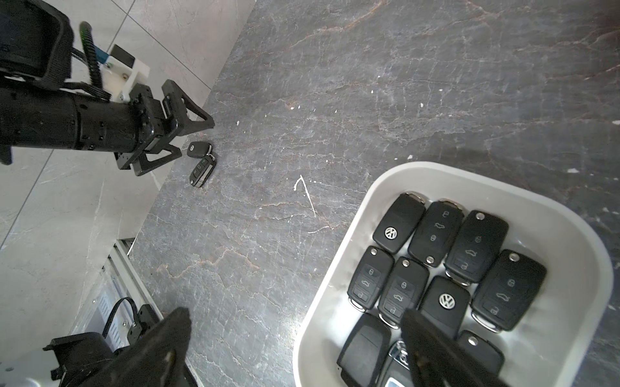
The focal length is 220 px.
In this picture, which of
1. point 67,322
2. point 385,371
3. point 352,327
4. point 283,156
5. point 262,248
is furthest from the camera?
point 67,322

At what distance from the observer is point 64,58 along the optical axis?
0.669ft

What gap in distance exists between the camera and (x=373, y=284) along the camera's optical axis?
0.789ft

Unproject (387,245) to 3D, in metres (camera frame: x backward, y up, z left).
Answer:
(-0.244, -0.055, -0.100)

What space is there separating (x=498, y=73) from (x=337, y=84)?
0.20 metres

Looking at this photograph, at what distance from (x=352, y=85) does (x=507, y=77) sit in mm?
185

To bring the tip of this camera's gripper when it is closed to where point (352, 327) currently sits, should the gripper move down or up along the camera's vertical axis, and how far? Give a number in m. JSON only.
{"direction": "down", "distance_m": 0.095}

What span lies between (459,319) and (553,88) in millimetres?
242

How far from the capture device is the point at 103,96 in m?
0.25

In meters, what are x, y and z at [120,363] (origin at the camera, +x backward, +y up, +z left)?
(-0.065, -0.047, 0.053)

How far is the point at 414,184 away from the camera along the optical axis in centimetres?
23.7

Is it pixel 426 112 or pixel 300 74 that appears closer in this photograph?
pixel 426 112

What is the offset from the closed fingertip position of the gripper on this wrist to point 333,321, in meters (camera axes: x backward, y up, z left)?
(-0.164, -0.092, -0.041)

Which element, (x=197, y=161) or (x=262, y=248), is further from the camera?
(x=197, y=161)

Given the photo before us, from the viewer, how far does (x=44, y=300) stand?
0.49 metres

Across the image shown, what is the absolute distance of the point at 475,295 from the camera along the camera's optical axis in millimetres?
200

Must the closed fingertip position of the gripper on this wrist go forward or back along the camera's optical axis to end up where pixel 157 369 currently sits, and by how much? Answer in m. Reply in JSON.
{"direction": "back", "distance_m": 0.021}

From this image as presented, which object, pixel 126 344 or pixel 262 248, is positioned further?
pixel 126 344

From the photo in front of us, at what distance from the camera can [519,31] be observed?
0.25 m

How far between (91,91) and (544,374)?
19.64 inches

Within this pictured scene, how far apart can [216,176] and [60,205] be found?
1.120ft

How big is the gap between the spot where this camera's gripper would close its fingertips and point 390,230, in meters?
0.18

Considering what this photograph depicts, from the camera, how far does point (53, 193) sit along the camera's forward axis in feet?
1.45

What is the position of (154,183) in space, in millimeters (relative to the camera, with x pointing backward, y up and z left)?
(-580, 26, 383)

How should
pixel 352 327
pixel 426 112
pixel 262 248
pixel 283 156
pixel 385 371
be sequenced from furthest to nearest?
pixel 283 156
pixel 262 248
pixel 426 112
pixel 352 327
pixel 385 371

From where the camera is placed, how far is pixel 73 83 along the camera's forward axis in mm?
231

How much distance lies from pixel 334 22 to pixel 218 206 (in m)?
0.38
